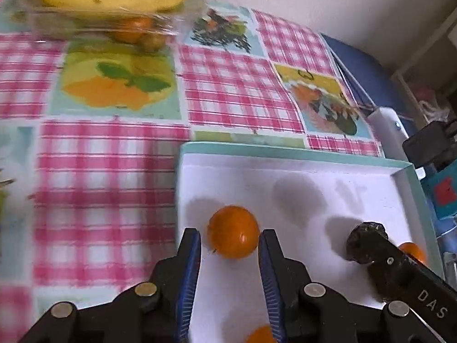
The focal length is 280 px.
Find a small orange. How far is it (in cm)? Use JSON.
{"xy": [233, 231], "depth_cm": 17.3}
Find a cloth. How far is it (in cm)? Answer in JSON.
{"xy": [67, 151], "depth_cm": 18.4}
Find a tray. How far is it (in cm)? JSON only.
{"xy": [311, 196], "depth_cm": 24.6}
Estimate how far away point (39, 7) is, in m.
0.178
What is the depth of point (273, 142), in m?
0.259
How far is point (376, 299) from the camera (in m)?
0.221
